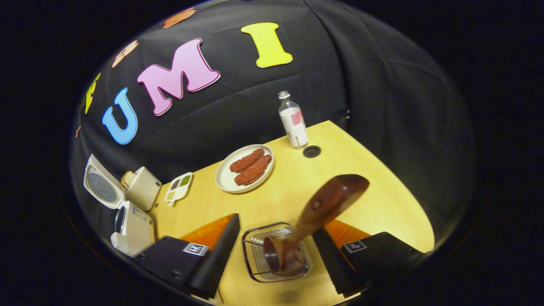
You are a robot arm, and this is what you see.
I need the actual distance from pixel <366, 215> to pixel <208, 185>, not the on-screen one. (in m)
0.463 m
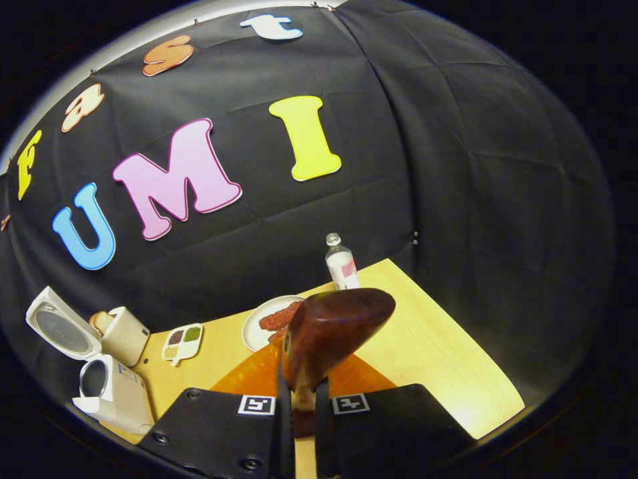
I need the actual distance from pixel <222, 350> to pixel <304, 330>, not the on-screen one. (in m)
0.525 m
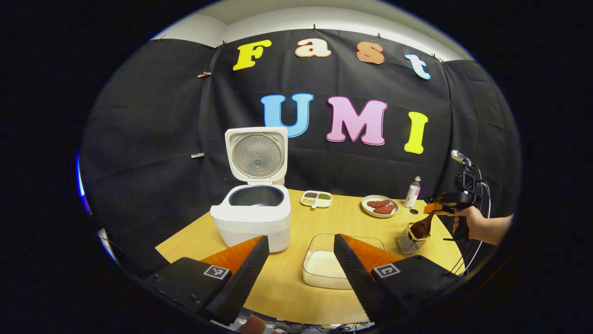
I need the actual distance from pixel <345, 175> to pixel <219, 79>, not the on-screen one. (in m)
1.186 m
